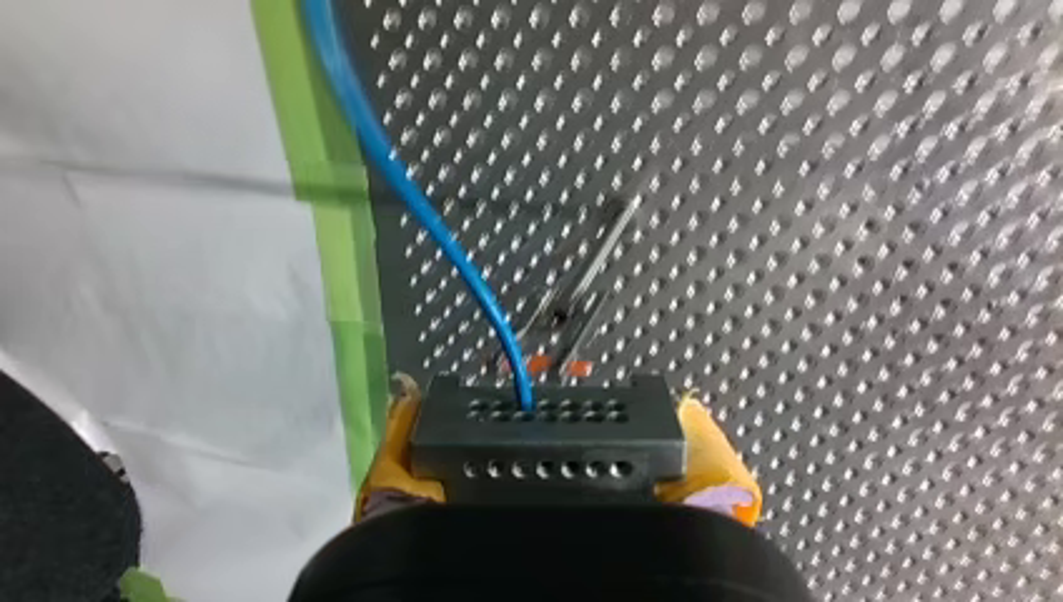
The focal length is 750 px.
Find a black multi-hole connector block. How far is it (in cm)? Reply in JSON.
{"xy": [587, 450], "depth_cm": 11.2}
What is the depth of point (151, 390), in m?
0.619
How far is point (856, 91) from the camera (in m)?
0.339
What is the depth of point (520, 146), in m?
0.402
